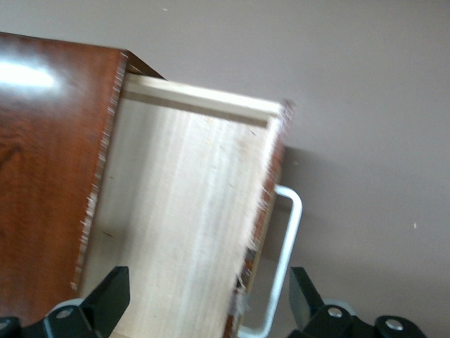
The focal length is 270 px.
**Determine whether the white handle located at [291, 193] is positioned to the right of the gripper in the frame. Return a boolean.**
true

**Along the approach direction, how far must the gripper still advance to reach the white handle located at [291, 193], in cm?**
Approx. 12.0 centimetres.

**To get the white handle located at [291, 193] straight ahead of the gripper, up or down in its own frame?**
Up.

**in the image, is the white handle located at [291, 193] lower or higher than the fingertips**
Higher.

